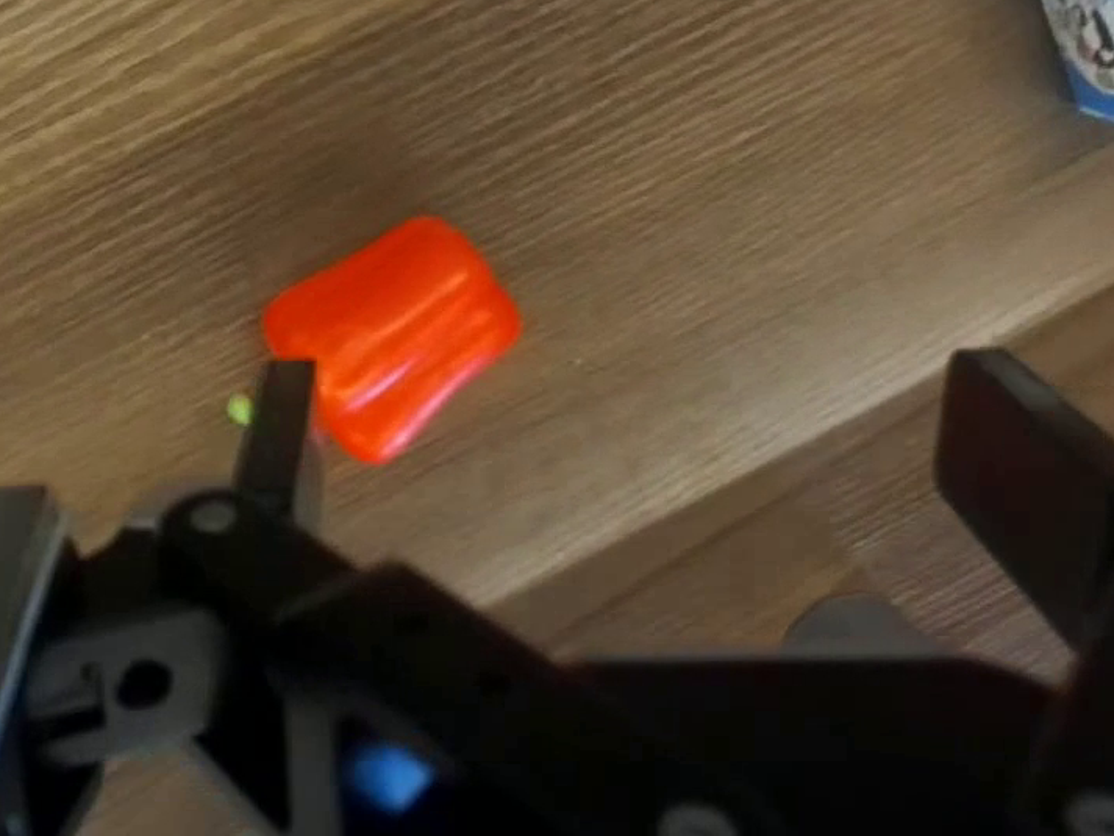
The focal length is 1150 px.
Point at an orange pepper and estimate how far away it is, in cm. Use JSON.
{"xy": [405, 317], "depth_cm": 27.2}
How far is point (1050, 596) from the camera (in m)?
0.13
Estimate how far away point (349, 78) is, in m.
0.30
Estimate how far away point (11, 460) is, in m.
0.32
